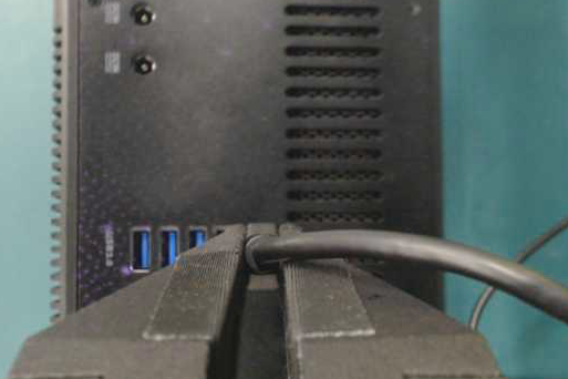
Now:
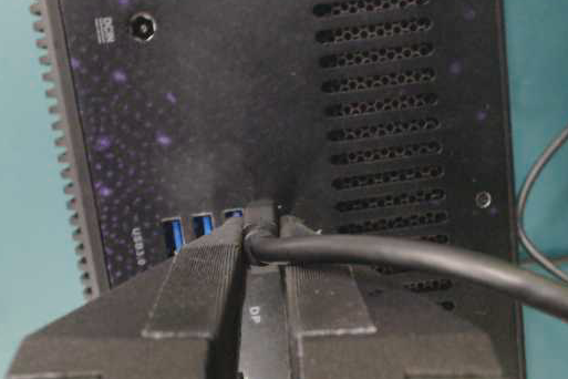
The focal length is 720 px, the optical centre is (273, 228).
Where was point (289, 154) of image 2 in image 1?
[252, 185]
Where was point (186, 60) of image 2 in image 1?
[175, 95]
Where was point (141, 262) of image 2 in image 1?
[109, 263]
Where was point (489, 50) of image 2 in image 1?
[428, 122]
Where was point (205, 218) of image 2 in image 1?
[171, 233]
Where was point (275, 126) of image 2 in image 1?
[242, 160]
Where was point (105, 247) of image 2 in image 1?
[79, 245]
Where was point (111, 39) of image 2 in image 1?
[116, 70]
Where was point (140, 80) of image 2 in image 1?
[134, 106]
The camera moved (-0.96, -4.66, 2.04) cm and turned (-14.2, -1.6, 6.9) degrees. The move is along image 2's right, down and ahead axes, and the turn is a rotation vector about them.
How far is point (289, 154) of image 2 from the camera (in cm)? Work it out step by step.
Same point in image 1: (252, 185)
Lens distortion: small
Corrected for the turn = (252, 185) rotated by (14.2, 1.6, -6.9) degrees = (255, 2)
Parallax in y = 2 − 154 = -152 px
Pixels from centre = 2 − 228 = -226 px
Depth = (focal length × move down − pixels from centre × move ahead) ÷ parallax = (720 × (-4.66) − (-226) × 2.04) ÷ (-152) = (-3355.2 − (-461.04)) ÷ (-152) = -2894.16 ÷ (-152) = 19.0 cm
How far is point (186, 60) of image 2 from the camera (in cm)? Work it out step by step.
Same point in image 1: (175, 95)
Lens distortion: small
Corrected for the turn = (175, 95) rotated by (14.2, 1.6, -6.9) degrees = (161, -88)
Parallax in y = -88 − 60 = -148 px
Pixels from centre = -88 − 228 = -316 px
Depth = (focal length × move down − pixels from centre × move ahead) ÷ parallax = (720 × (-4.66) − (-316) × 2.04) ÷ (-148) = (-3355.2 − (-644.64)) ÷ (-148) = -2710.56 ÷ (-148) = 18.3 cm
